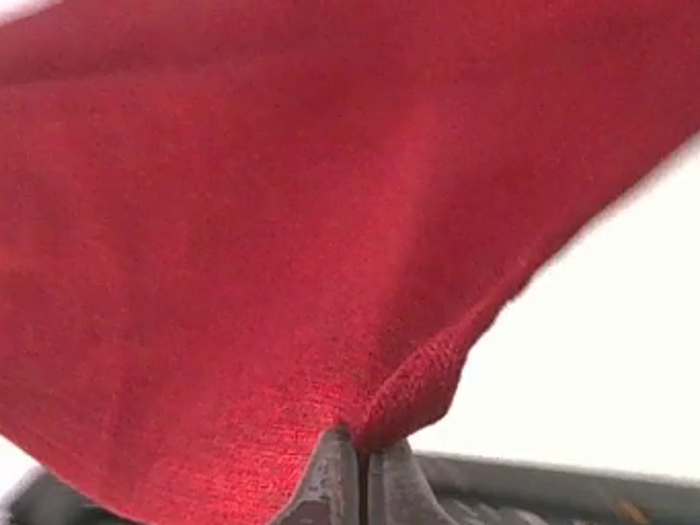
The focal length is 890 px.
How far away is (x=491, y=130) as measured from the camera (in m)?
0.170

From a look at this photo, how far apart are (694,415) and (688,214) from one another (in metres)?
0.090

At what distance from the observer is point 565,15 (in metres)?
0.159

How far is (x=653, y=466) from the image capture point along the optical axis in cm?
39.7

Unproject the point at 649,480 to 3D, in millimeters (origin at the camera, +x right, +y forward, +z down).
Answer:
(139, 398, 101)

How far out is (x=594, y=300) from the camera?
0.429m

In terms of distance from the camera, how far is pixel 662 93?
0.161 meters

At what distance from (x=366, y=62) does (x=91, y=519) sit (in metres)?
0.483

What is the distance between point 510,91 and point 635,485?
29.3 centimetres

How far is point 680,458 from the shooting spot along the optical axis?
1.272 feet

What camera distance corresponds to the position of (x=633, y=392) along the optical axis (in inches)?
16.10

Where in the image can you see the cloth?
[280, 183]

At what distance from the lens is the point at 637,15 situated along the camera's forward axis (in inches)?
6.16

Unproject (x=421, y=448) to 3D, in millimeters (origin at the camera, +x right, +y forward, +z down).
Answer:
(43, 515, 110)
